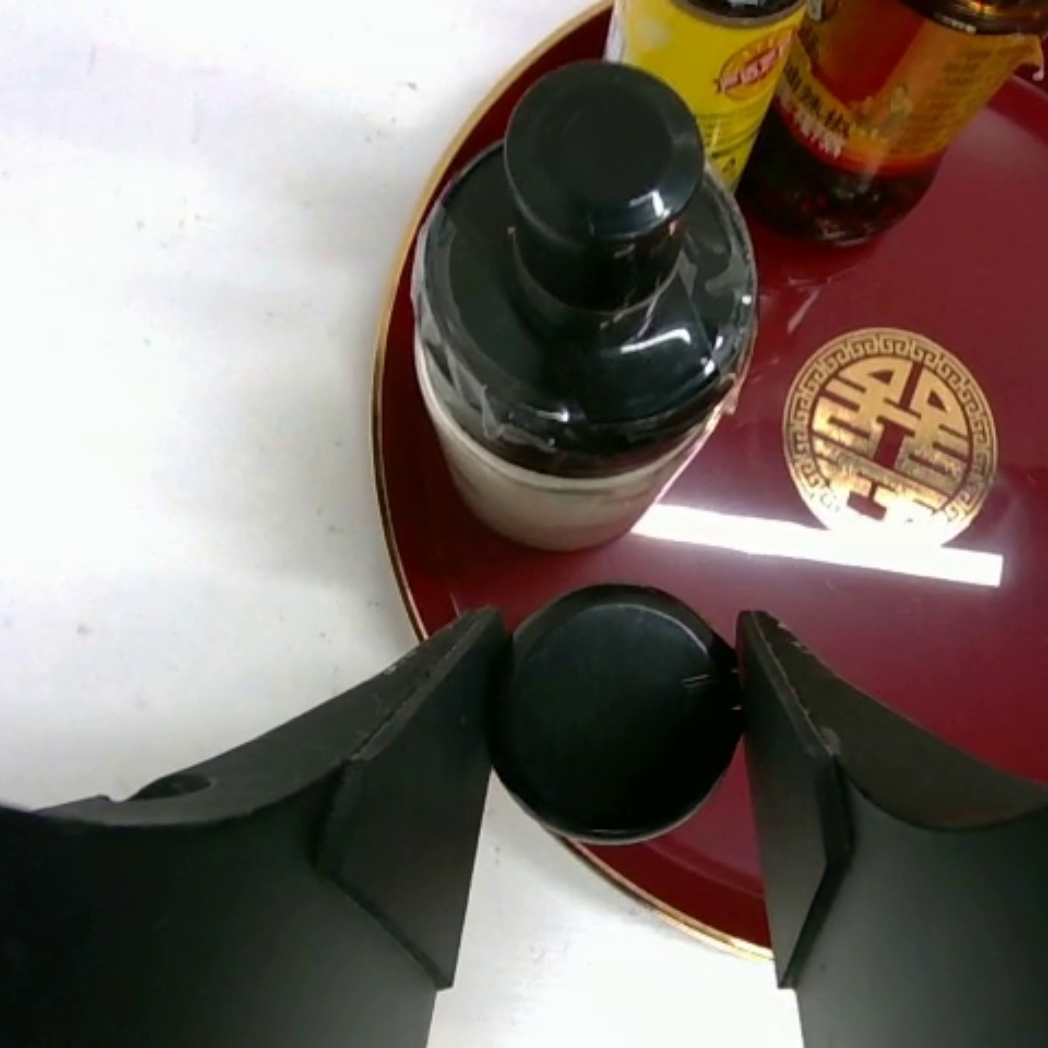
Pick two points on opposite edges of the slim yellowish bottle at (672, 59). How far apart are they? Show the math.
Physical size ≈ 3.8 cm
Edges: (608, 36), (772, 96)
Size in pixels = sqrt((772 - 608)^2 + (96 - 36)^2) = 175 px
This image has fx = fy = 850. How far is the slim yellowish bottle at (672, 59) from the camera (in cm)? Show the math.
Distance from the camera = focal length * physical size / size in pixels = 850 * 3.8 / 175 = 18.5 cm
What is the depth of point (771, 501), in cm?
25.3
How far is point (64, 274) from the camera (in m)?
0.23
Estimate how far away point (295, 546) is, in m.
0.23
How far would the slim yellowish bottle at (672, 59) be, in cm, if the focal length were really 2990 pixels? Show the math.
Distance from the camera = focal length * physical size / size in pixels = 2990 * 3.8 / 175 = 64.9 cm
